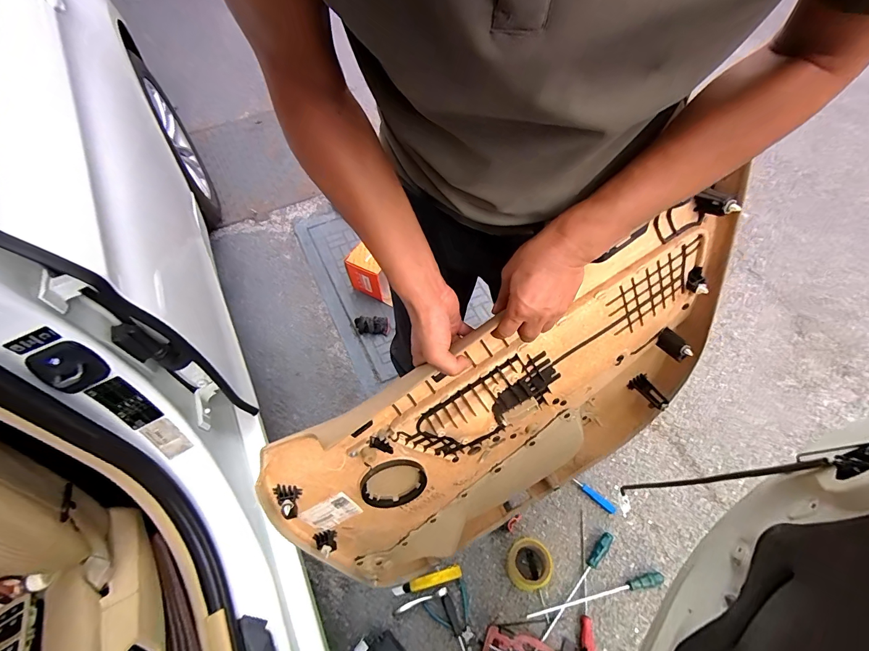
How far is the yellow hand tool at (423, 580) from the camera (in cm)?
98.9
